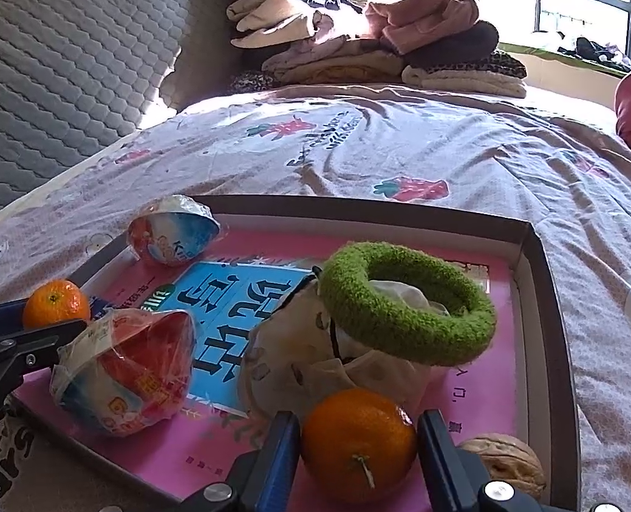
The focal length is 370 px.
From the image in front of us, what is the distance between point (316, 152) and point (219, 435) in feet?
1.244

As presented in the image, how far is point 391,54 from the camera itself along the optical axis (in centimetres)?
108.0

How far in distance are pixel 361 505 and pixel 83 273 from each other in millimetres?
248

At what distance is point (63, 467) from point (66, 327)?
0.070 m

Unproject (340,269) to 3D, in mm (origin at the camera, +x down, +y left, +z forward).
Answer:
(5, -9, 143)

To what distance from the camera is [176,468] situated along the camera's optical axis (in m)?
0.130

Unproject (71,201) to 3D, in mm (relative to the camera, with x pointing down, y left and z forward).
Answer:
(-99, 365, 469)

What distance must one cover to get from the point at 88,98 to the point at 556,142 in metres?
1.001

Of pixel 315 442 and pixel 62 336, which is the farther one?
pixel 62 336

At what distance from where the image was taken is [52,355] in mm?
146

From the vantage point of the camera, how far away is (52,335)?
5.85 inches

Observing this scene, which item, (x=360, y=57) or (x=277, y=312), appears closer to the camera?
(x=277, y=312)

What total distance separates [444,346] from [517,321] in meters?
0.095

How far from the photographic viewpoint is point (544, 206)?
0.310m

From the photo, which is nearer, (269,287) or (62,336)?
(62,336)

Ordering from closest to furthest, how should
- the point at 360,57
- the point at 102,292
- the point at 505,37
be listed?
the point at 102,292 < the point at 360,57 < the point at 505,37

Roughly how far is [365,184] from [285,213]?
0.114 m

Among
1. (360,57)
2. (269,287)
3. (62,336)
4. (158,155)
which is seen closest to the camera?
(62,336)

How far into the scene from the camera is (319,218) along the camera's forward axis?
287 mm

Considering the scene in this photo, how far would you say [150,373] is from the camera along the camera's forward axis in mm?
130

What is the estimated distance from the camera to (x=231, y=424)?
14.8 centimetres

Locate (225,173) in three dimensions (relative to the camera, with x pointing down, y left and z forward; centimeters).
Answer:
(-10.1, 11.0, 43.7)

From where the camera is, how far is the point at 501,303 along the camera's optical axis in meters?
0.197
